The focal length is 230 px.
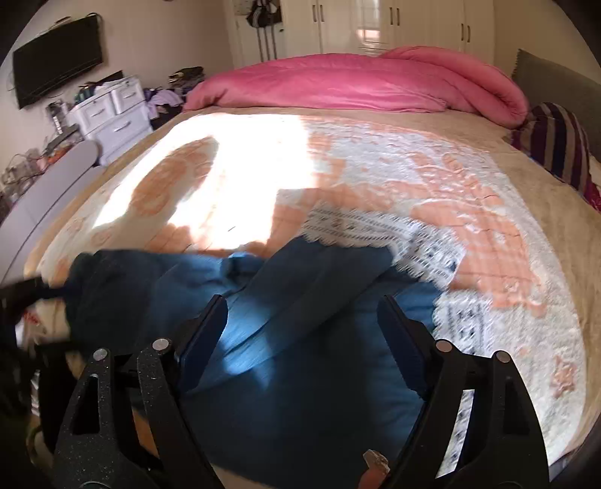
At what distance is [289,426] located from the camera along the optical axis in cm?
13.6

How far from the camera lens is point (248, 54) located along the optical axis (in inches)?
97.29

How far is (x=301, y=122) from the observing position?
22.46 inches

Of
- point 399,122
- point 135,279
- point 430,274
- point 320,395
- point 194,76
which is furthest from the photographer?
point 194,76

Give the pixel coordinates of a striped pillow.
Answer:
(556, 143)

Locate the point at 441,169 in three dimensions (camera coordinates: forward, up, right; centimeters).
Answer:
(37.3, 13.7, 27.5)

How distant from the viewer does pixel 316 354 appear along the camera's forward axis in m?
0.177

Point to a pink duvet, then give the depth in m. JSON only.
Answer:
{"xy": [357, 78], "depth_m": 0.624}

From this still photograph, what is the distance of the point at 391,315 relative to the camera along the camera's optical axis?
97mm

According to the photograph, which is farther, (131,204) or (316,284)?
(131,204)

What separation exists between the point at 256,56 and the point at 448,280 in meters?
3.582

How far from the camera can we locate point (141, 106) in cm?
117.7

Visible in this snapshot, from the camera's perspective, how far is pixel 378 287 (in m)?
0.205

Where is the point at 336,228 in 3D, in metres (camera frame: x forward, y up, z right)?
(0.284, 0.014, 0.045)

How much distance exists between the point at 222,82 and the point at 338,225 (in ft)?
2.753

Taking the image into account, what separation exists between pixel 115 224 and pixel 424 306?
19.79 inches

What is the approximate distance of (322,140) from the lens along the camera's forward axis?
47.1cm

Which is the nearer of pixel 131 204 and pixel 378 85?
pixel 131 204

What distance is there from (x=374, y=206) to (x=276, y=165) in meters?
0.200
